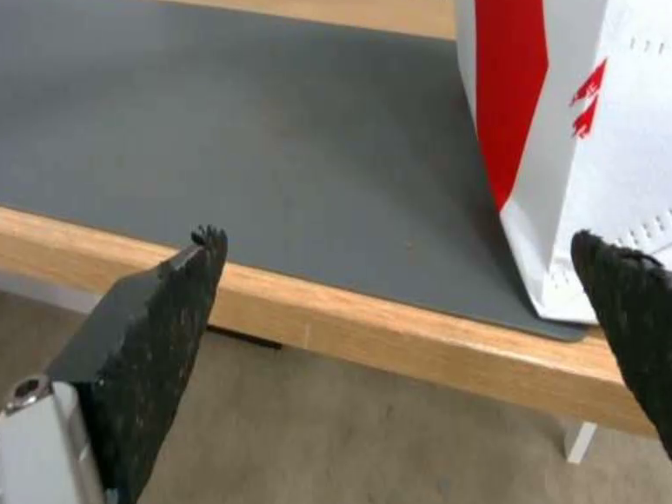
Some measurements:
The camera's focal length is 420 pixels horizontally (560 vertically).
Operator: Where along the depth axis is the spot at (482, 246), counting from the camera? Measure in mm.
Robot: Close to 258mm.
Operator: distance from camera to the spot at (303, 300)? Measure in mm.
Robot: 232mm or so.
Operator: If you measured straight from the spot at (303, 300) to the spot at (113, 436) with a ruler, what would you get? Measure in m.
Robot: 0.154m
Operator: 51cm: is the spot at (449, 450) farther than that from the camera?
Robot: yes
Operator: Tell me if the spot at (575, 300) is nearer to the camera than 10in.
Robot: yes
